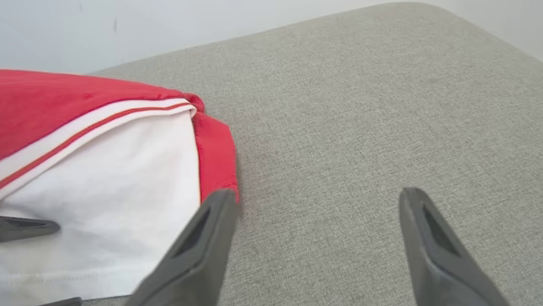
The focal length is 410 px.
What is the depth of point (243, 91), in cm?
36.1
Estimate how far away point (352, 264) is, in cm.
23.3
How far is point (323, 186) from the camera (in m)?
0.271
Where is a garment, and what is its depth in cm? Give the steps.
Position in the image: (97, 154)
Opposite edges: (24, 72), (73, 296)
Apparent size = √((73 − 24)² + (296 − 72)²) = 229 px
True size ≈ 13.2 cm
Distance from the camera = focal length × true size ÷ apparent size = 410 × 13.2 ÷ 229 = 23.6 cm
